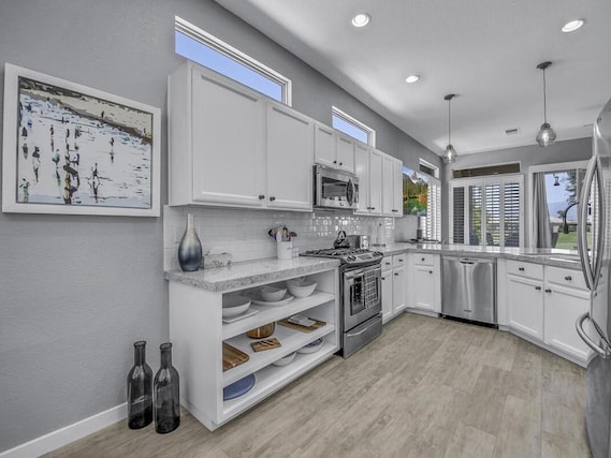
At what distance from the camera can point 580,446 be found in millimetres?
1526

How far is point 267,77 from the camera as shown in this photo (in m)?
2.93

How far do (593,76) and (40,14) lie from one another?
5.23 metres

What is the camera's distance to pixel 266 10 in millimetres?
2483

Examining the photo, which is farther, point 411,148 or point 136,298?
point 411,148

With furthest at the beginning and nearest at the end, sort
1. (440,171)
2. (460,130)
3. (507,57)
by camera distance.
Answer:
(440,171) → (460,130) → (507,57)

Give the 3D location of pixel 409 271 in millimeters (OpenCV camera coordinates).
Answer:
(1461, 598, 3992)

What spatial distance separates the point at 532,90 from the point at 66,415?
567 cm

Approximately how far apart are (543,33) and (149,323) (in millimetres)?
4166

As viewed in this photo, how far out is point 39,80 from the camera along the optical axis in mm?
1577

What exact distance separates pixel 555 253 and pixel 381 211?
6.50 feet

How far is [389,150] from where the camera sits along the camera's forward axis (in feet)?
16.4

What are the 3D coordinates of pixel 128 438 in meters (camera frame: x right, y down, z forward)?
(-1.01, 1.20, 1.72)

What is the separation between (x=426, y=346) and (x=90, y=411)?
271 cm

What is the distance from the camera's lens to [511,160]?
252 inches

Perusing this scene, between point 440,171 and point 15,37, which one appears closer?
point 15,37

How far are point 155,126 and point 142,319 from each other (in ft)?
4.21

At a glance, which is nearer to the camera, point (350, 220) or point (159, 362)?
point (159, 362)

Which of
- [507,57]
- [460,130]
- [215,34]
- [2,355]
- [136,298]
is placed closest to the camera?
[2,355]

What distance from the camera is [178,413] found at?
5.98 feet

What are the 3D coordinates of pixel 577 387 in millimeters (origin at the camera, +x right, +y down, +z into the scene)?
(2032, 1186, 2073)

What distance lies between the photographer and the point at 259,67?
9.20 feet

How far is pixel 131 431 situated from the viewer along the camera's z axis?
5.83 ft
